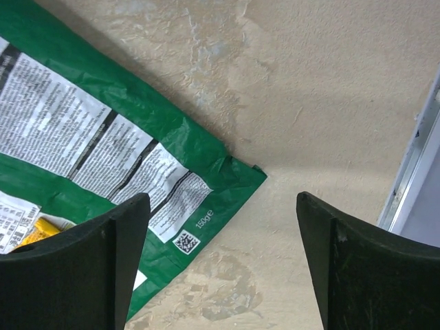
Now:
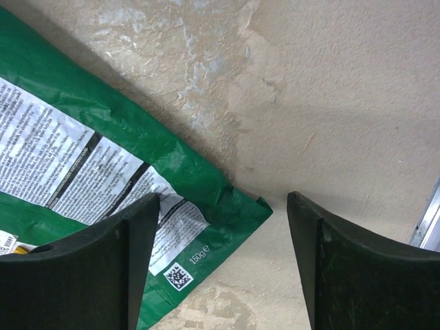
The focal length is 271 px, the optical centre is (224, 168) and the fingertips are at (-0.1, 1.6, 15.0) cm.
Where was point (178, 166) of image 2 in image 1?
[184, 140]
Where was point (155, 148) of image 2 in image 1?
[164, 124]
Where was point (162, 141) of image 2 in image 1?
[170, 117]
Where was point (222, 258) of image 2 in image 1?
[225, 220]
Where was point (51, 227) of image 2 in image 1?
[70, 198]
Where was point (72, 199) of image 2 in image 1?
[89, 172]
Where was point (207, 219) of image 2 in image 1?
[210, 186]
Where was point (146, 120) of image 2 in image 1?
[156, 99]
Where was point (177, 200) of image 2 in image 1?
[183, 173]
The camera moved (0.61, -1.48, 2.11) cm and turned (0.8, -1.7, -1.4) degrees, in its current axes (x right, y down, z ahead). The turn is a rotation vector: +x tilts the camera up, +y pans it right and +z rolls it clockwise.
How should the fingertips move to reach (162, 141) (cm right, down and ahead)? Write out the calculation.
Same point in image 1: (170, 117)
Lens distortion: small
Without the rotation = (170, 117) rotated by (-0.8, 1.7, 1.4) degrees = (180, 120)
Parallax in y = 120 − 141 = -21 px
Pixels from centre = 120 − 168 = -48 px
Depth = (focal length × move down − pixels from centre × move ahead) / parallax = (271 × (-1.48) − (-48) × 2.11) / (-21) = (-401.08 − (-101.28)) / (-21) = -299.8 / (-21) = 14.3 cm
Right of the camera = (x − centre x) × depth / focal length = (162 − 224) × 14.3 / 271 = -3.3 cm
Down from the camera = (y − centre y) × depth / focal length = (141 − 168) × 14.3 / 271 = -1.4 cm
Offset = (right, down, depth) − fingertips = (-3.3, -1.4, 14.3) − (-0.1, 1.6, 15.0) = (-3.2, -3.0, -0.7) cm
Between the fingers? no
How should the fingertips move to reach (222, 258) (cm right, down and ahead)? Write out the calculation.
Same point in image 1: (225, 220)
Lens distortion: small
Without the rotation = (225, 220) rotated by (-0.8, 1.7, 1.4) degrees = (232, 224)
Parallax in y = 224 − 258 = -34 px
Pixels from centre = 224 − 168 = 56 px
Depth = (focal length × move down − pixels from centre × move ahead) / parallax = (271 × (-1.48) − 56 × 2.11) / (-34) = (-401.08 − 118.16) / (-34) = -519.24 / (-34) = 15.3 cm
Right of the camera = (x − centre x) × depth / focal length = (222 − 224) × 15.3 / 271 = -0.1 cm
Down from the camera = (y − centre y) × depth / focal length = (258 − 168) × 15.3 / 271 = 5.1 cm
Offset = (right, down, depth) − fingertips = (-0.1, 5.1, 15.3) − (-0.1, 1.6, 15.0) = (0.0, 3.5, 0.3) cm
Between the fingers? no
